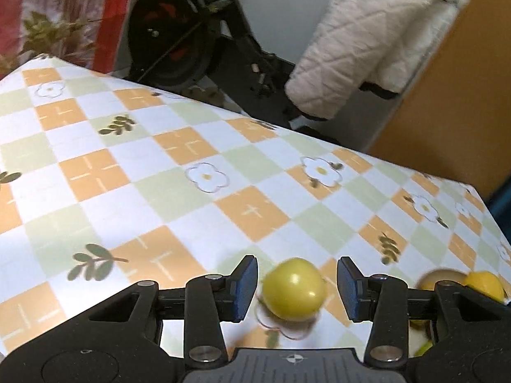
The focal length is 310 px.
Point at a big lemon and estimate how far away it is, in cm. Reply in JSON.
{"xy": [294, 288], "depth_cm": 20.7}
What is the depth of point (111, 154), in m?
0.27
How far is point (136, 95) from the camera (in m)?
0.35
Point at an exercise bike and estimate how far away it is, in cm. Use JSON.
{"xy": [178, 43], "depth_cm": 101.2}
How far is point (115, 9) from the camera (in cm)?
71.1
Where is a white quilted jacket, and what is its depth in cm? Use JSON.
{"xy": [388, 13], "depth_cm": 63.4}
